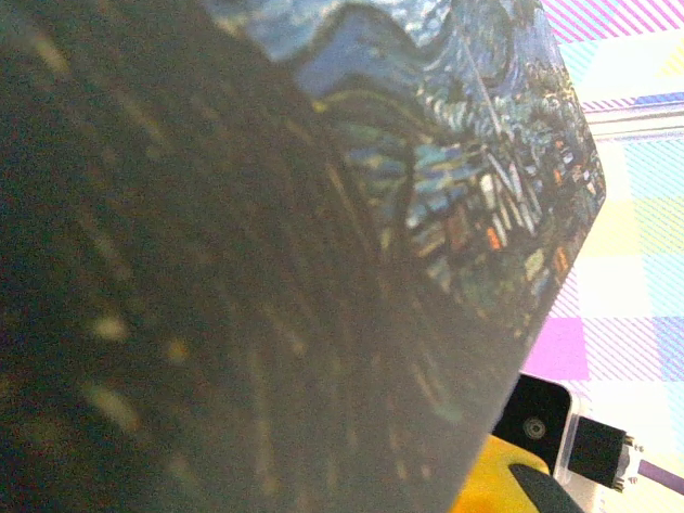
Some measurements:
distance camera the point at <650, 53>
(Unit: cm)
53.7 cm

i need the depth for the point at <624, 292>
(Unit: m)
0.609 m

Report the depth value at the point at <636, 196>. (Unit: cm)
63.8 cm

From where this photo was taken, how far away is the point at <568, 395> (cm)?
17.6 cm

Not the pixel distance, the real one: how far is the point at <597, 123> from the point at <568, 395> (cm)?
61.7 cm

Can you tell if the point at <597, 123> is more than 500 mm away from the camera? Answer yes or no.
yes

